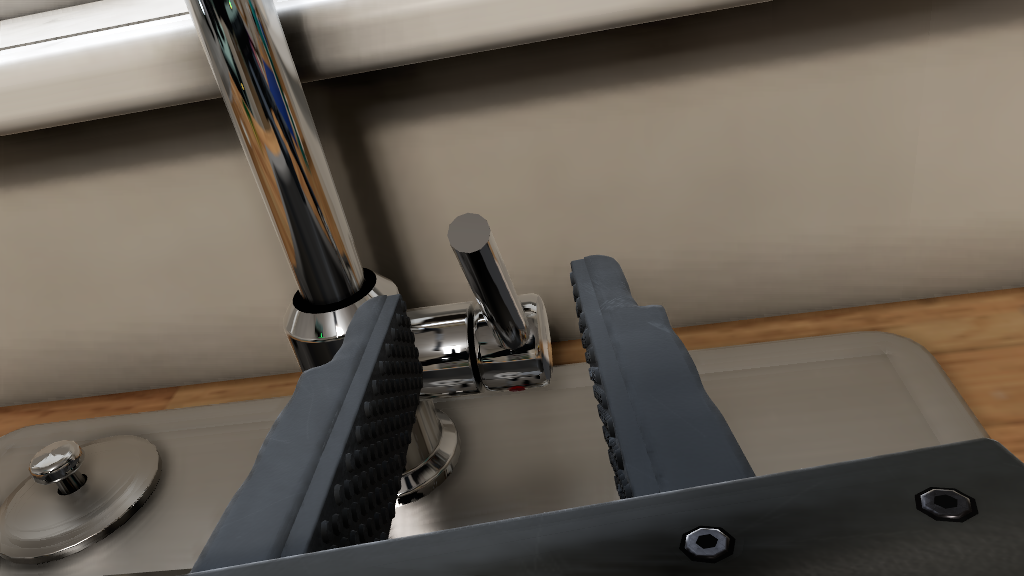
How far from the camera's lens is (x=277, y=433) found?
125mm

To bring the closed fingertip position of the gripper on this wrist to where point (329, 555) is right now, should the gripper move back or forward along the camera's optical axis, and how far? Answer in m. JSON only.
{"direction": "back", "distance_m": 0.111}

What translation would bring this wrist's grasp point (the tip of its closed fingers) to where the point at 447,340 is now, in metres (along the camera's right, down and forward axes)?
(-0.018, 0.010, 0.072)

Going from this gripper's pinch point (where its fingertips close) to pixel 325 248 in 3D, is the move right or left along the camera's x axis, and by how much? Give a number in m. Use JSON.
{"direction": "left", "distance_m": 0.056}

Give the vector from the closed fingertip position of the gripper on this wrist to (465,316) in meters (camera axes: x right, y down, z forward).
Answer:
(-0.012, 0.002, 0.075)

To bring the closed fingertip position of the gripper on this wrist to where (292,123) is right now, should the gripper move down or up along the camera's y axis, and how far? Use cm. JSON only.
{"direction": "up", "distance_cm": 5.7}

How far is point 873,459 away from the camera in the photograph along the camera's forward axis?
0.07 m

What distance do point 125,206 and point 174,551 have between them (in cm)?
14.9

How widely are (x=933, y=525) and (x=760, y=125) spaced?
25.4 centimetres

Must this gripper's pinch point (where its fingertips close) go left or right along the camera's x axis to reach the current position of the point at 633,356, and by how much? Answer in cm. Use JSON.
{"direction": "right", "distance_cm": 2.4}

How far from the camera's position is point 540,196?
0.32 meters

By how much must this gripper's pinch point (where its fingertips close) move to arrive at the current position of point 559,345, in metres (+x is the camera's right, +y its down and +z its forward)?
(0.027, 0.019, 0.167)

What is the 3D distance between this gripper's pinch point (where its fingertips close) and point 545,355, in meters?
0.08

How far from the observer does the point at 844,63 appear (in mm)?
280

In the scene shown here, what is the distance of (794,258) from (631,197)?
7.8 cm

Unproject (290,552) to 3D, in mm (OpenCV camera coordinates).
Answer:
(-28, 34, 95)

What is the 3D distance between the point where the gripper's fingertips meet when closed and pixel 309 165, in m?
0.09

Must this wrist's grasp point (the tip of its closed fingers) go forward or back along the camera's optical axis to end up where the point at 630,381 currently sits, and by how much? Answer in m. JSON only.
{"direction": "back", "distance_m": 0.068}

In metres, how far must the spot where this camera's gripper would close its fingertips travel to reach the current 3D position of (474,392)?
0.09

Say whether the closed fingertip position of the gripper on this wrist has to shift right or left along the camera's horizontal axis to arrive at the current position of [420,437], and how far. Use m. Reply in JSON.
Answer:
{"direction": "left", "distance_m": 0.030}
